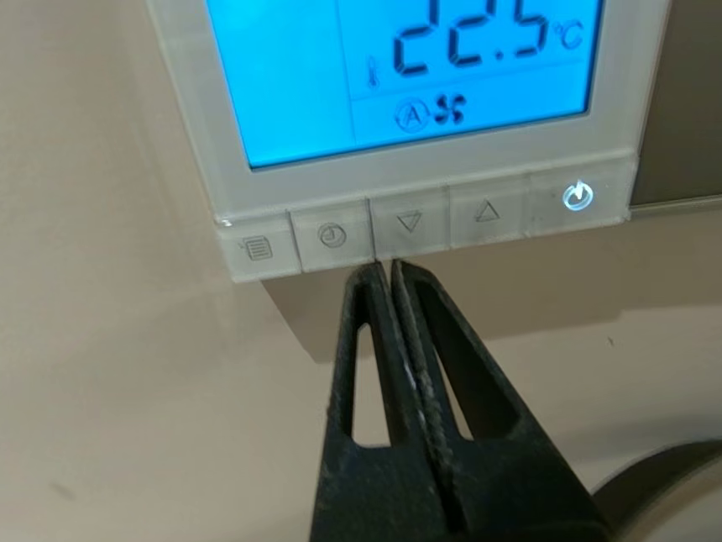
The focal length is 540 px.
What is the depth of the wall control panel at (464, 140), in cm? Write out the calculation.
Real size: about 8.4 cm
Opposite edges: (190, 140), (641, 140)
Size in the image = 641 - 190 = 451 px
Depth = focal length * real size / size in the image = 540 * 8.4 / 451 = 10.1 cm
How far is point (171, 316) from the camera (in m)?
0.143
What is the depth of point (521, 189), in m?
0.106
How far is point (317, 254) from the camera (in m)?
0.113
